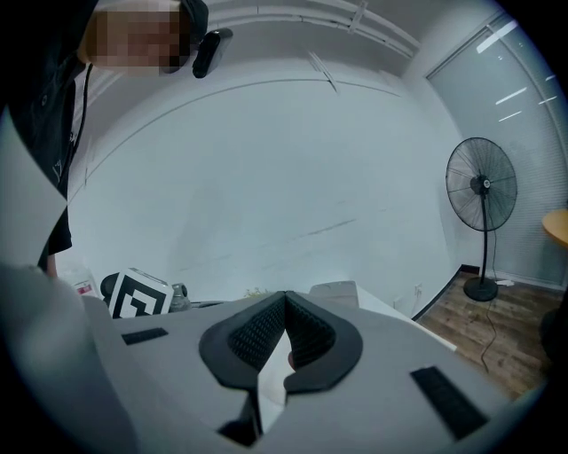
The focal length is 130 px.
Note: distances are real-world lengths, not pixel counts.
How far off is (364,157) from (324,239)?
0.608 m

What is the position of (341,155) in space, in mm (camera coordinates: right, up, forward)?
(340, 427, 730)

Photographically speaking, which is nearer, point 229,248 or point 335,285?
point 335,285

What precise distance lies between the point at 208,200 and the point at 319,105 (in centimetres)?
94.8

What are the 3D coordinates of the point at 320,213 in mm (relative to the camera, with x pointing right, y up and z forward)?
(190, 66, 707)

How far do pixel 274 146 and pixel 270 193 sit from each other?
0.918 ft

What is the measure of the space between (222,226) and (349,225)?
2.270ft

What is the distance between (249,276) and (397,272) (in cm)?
98.0

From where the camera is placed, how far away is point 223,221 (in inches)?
25.73

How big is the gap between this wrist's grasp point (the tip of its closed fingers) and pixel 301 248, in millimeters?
595

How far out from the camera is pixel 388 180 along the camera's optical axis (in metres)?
0.764

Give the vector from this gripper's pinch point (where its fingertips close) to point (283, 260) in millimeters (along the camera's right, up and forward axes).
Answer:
(-3, -127, 573)

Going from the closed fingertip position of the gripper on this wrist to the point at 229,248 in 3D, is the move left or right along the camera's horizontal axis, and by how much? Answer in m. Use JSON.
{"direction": "left", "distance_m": 0.281}

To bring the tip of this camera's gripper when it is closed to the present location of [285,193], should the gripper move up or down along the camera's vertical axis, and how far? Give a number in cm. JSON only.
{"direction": "up", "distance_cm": 22.0}

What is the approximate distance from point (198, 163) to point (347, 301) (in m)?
0.972

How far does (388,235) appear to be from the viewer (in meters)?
0.752

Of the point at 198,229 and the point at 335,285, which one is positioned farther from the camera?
the point at 198,229

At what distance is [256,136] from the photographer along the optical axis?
0.681 m

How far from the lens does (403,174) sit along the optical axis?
2.575 feet

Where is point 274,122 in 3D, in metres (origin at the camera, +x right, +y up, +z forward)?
(-0.066, 0.622, 0.693)

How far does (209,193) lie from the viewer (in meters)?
0.648

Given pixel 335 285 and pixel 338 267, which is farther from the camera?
pixel 338 267

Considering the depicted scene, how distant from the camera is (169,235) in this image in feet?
2.030

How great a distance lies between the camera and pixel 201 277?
2.072ft

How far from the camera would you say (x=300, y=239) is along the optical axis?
2.269 feet
